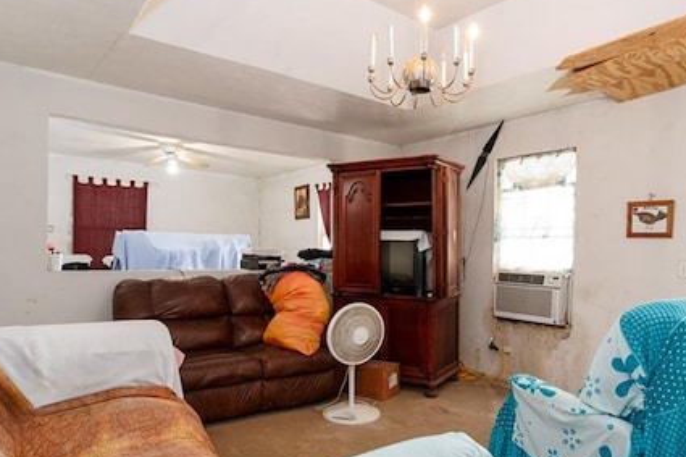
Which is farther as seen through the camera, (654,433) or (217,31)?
(217,31)

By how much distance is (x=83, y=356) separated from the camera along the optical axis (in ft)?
6.88

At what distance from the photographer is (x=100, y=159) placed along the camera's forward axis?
18.2 ft

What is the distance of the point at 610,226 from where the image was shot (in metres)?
3.33

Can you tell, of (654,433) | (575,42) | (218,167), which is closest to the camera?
(654,433)

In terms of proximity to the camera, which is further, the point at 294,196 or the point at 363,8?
the point at 294,196

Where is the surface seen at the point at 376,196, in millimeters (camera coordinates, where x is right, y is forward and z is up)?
(298, 3972, 259)

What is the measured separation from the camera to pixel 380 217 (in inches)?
156

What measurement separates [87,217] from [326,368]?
11.0 feet

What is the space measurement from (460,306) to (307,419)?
1956mm

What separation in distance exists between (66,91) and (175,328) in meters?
1.74

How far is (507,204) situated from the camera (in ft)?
13.5

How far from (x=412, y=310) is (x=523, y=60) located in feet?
6.52

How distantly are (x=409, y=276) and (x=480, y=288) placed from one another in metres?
0.84

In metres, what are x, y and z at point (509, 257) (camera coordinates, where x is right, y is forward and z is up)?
(1.49, 4.09, -0.26)

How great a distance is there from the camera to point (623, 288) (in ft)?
10.5

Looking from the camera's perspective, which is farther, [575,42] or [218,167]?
[218,167]

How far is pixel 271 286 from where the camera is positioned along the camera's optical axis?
3.95 meters

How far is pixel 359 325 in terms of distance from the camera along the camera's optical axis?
3.18m

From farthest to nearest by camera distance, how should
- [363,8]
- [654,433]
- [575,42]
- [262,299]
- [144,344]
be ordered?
[262,299]
[363,8]
[575,42]
[144,344]
[654,433]

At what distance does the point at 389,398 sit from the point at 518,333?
1.27 m

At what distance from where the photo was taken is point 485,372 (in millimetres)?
4143

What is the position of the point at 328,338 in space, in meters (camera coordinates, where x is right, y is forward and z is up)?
(-0.09, 3.09, -0.73)
